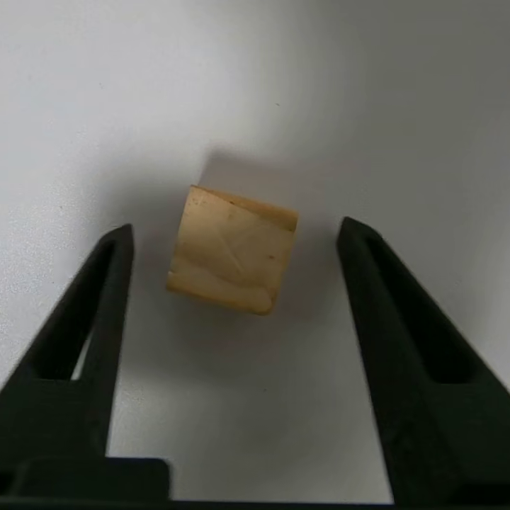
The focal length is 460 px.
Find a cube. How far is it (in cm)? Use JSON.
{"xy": [232, 248], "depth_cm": 10.4}
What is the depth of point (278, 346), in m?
0.132
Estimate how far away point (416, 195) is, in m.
0.126
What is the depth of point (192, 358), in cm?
13.4
